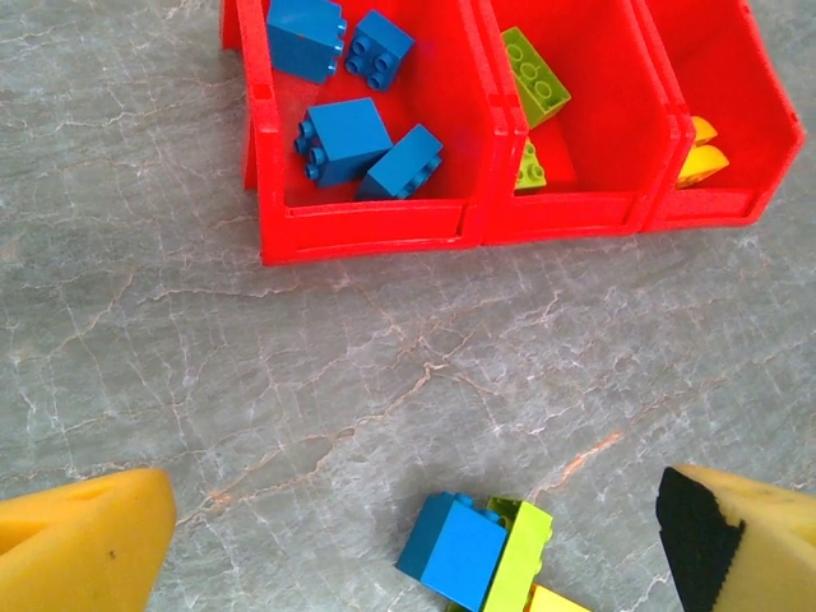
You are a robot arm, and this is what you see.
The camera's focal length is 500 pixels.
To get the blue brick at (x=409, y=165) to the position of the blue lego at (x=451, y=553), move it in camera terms 1.8 centimeters right, 18.8 centimeters down and 4.7 centimeters back.
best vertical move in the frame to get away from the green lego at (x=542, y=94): down
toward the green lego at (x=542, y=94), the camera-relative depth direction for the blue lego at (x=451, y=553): farther
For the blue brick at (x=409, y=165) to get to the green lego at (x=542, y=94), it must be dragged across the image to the right.
